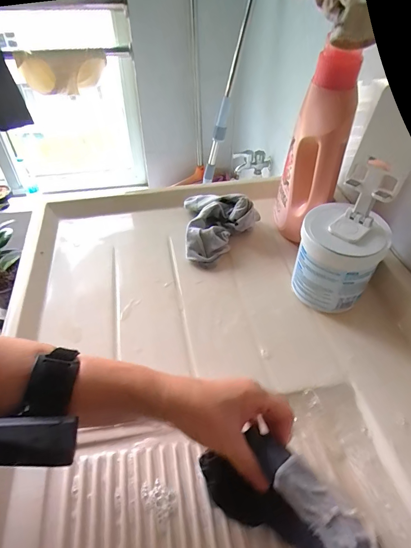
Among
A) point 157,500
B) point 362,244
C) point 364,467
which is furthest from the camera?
point 362,244

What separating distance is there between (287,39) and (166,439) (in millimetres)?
1180

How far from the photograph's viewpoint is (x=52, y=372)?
0.293 m

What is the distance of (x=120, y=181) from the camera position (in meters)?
1.760

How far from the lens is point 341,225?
0.450m

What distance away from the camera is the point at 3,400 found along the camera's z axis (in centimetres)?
28.2

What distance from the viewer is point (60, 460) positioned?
0.261 metres

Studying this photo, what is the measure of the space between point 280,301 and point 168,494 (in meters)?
0.293

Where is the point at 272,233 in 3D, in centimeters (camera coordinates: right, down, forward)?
(12.9, -7.7, 65.0)

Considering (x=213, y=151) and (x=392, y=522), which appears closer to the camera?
(x=392, y=522)

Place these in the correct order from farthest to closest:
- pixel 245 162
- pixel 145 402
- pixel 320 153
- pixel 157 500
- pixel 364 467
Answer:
pixel 245 162 > pixel 320 153 > pixel 364 467 > pixel 157 500 > pixel 145 402

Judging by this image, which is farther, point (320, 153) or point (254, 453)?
point (320, 153)

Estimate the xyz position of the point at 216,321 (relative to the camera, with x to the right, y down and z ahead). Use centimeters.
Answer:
(1.7, 7.0, 50.8)

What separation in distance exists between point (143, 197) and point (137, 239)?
0.291ft

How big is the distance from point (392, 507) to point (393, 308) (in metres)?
0.247

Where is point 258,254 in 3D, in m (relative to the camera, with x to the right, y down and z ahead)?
(0.092, -0.033, 0.584)

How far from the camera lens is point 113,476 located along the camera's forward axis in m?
0.362

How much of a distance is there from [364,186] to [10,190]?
1654mm

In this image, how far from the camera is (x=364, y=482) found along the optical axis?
0.372 meters

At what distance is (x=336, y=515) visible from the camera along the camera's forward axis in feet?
0.893

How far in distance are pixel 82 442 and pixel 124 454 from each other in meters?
0.049

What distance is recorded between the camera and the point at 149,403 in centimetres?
30.3

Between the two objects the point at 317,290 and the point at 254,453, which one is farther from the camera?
the point at 317,290
